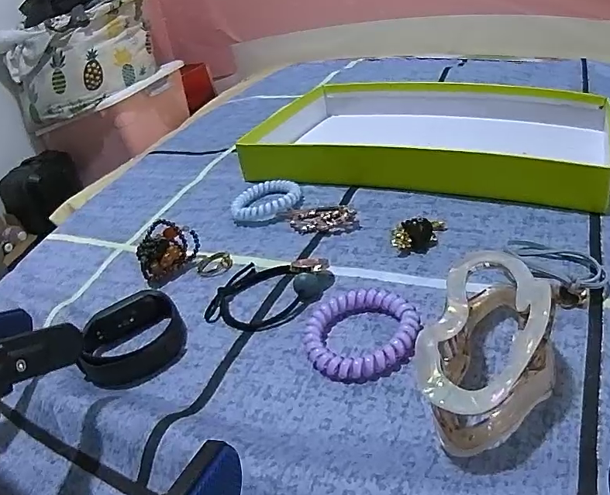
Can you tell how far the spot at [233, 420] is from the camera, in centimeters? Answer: 19.1 cm.
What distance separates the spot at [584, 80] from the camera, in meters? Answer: 0.447 m.
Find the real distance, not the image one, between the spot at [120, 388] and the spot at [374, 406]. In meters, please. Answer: 0.132 m.
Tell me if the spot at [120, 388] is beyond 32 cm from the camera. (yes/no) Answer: No.
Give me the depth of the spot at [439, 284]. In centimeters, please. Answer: 23.3 cm.
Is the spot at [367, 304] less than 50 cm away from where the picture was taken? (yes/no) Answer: Yes.
